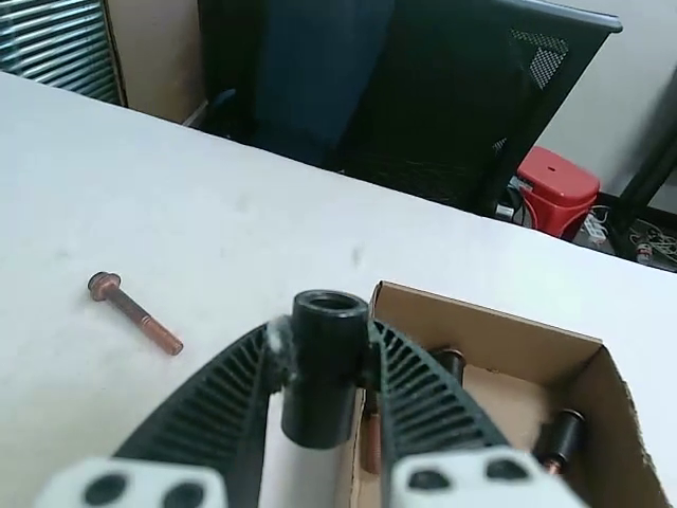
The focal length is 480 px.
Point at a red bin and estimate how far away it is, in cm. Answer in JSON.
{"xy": [555, 186], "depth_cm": 176.0}
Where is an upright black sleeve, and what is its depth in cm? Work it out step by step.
Pixel: (319, 364)
Edge pixels: (291, 366), (363, 373)
Size in pixels = √((363 − 291)² + (373 − 366)²) = 72 px
Physical size ≈ 2.0 cm
Depth = focal length × physical size / size in pixels = 480 × 2.0 / 72 = 13.3 cm
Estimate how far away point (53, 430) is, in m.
0.251
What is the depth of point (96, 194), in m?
0.410
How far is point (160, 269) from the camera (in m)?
0.359
